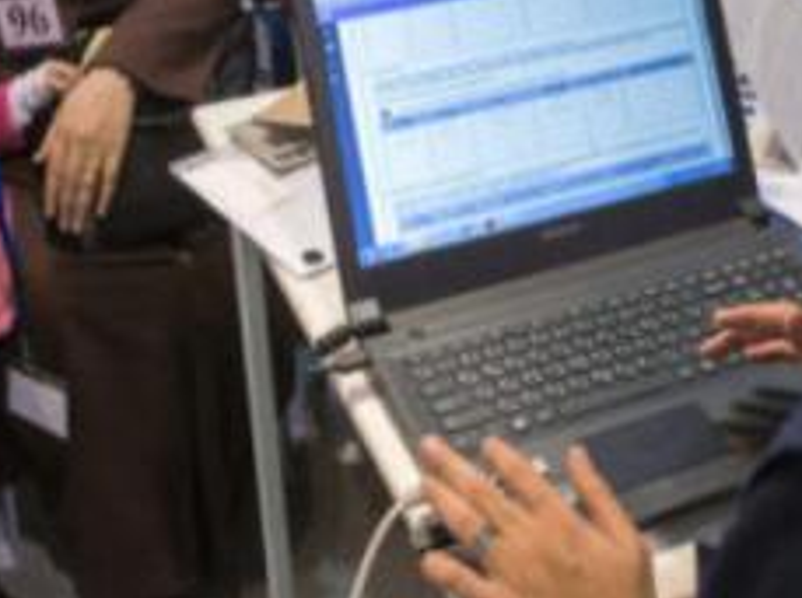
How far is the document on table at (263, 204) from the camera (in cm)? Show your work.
Opposite edges: (195, 154), (333, 266)
Actual size: about 17.5 cm
Size in the image = sqrt((333 - 195)^2 + (266 - 154)^2) = 178 px
Focal length: about 1510 px
Distance from the camera = focal length * actual size / size in the image = 1510 * 17.5 / 178 = 148.5 cm
